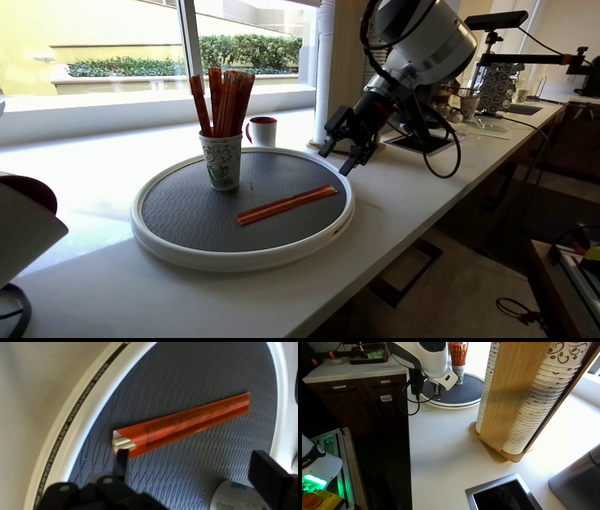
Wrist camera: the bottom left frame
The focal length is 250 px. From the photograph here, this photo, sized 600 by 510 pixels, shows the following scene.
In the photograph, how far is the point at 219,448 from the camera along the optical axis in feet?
1.080

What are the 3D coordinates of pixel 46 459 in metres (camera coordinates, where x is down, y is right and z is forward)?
(0.022, -0.068, 0.161)

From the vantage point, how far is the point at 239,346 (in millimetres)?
290

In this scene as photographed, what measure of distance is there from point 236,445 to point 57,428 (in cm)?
27.4

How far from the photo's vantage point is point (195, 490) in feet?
1.036

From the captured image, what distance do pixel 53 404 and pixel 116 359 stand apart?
5.3cm

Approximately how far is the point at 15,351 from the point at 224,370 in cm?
21.6

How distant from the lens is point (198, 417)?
26.6 centimetres

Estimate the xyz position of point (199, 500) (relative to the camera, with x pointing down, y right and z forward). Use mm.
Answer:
(100, 68, 332)

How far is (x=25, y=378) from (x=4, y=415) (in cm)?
2.6

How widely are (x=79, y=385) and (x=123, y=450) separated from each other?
58 millimetres

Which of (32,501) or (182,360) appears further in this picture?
(182,360)

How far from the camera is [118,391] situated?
18.4 centimetres

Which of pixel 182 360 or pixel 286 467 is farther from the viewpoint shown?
pixel 286 467

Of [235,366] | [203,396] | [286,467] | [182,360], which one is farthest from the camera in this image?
[286,467]

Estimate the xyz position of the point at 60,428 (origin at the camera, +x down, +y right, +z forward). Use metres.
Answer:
(0.002, -0.059, 0.163)

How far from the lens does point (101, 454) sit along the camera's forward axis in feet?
0.623

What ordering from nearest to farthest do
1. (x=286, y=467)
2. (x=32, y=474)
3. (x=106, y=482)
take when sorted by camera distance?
(x=106, y=482) < (x=32, y=474) < (x=286, y=467)

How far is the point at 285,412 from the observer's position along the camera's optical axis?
42.1cm

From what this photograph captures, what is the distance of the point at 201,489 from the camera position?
328mm

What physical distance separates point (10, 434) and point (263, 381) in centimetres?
33.0

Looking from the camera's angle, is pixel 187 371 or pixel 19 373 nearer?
pixel 19 373

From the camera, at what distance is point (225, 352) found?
274 mm
